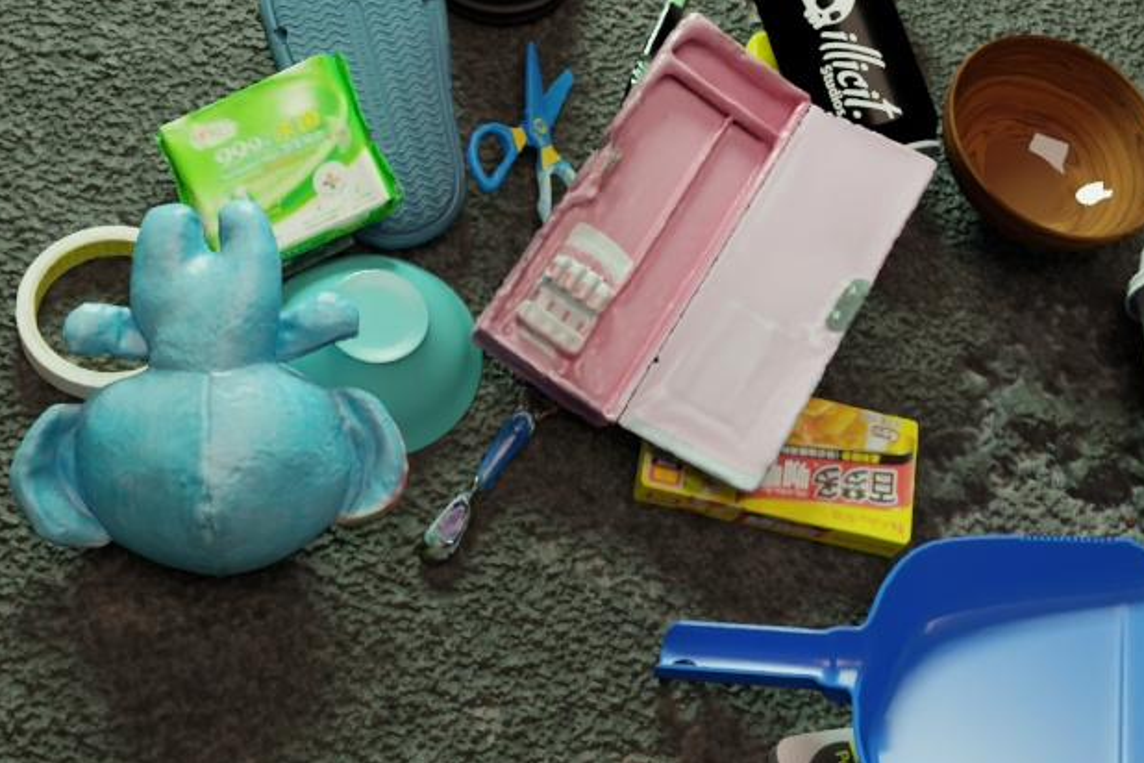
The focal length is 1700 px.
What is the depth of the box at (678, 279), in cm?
93.9
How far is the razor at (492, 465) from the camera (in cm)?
89.7
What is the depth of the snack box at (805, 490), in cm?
93.3
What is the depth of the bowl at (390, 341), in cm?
89.5
